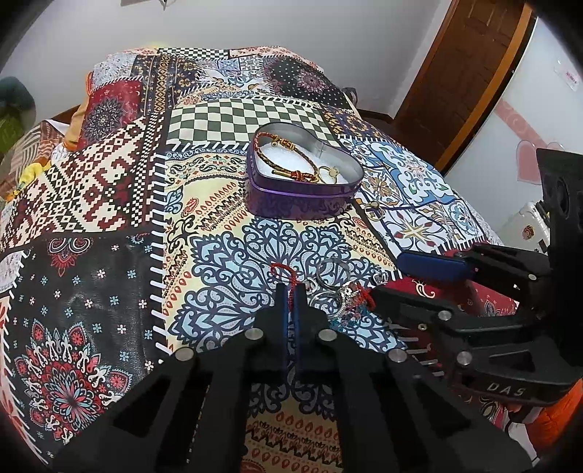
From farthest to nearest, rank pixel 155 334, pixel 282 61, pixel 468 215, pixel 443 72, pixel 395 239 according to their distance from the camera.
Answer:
pixel 443 72 > pixel 282 61 > pixel 468 215 > pixel 395 239 > pixel 155 334

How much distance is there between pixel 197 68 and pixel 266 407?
2.042 ft

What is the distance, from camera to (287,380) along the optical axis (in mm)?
93

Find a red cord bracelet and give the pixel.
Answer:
(282,271)

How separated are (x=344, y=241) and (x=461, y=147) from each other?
120.3cm

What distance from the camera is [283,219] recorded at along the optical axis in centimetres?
16.4

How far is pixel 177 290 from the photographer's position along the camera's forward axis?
0.112 m

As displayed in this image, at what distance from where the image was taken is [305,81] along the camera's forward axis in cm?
55.3

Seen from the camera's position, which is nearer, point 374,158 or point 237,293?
point 237,293

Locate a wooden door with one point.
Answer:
(470, 76)

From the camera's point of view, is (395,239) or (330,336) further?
(395,239)

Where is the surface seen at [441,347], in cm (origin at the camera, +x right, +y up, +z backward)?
(6.8, -5.1, -7.6)

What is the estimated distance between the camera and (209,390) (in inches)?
2.00

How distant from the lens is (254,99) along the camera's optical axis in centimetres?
25.8

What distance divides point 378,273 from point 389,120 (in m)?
2.325

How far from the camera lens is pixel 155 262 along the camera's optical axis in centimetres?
12.9

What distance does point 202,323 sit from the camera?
0.102m

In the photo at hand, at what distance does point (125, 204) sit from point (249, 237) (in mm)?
112

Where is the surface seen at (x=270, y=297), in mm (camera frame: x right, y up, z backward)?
(-12, -35, -120)

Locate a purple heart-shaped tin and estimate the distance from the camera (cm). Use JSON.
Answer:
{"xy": [302, 198], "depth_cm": 15.2}

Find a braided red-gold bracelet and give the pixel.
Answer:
(281, 153)
